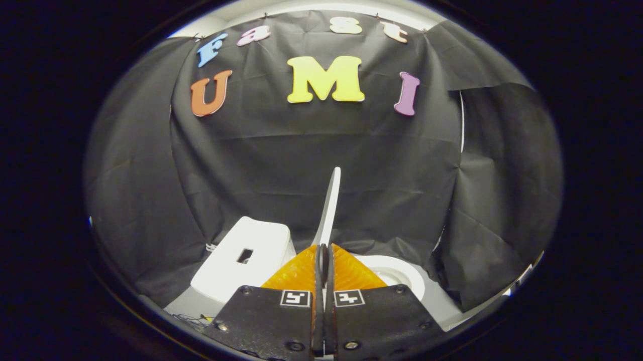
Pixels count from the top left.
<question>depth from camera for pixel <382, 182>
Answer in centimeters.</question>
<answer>Looks like 97.3cm.</answer>
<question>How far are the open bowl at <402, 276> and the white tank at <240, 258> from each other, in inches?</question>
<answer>Approximately 23.0in.</answer>
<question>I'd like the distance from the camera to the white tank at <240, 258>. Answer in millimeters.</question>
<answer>That's 333mm.</answer>
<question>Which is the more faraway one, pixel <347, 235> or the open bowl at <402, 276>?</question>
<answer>Pixel <347, 235> sits farther back.</answer>
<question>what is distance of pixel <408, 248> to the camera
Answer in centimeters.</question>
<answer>104.4cm, roughly.</answer>
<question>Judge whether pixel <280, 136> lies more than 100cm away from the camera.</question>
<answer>No</answer>
